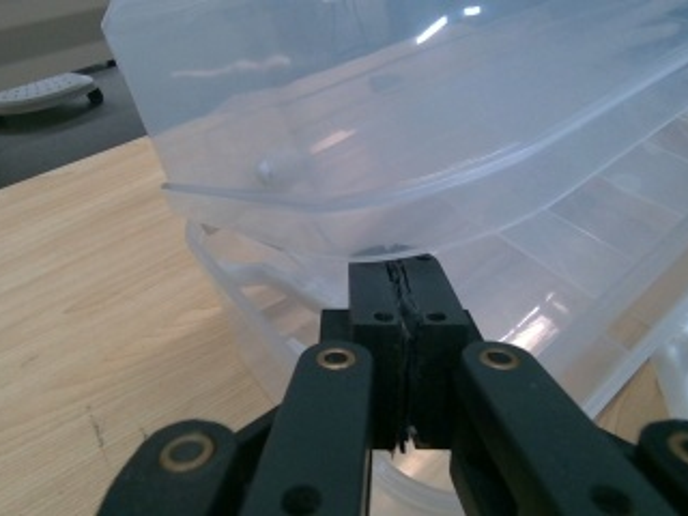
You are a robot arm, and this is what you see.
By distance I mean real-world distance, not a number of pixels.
The distance separating the point at (x=437, y=319) and the point at (x=89, y=304) is roughly 307 mm.
In camera coordinates, the point at (x=170, y=495) has a depth of 49 mm.
The photo places the point at (x=89, y=304) at a depth of 321 mm.
The distance between the lens and the point at (x=342, y=349) is 74 mm.
Taking depth into account, the point at (x=381, y=231) and the point at (x=170, y=495) are 74 mm apart.
The z-distance from the camera to the point at (x=381, y=231) is 110 mm.
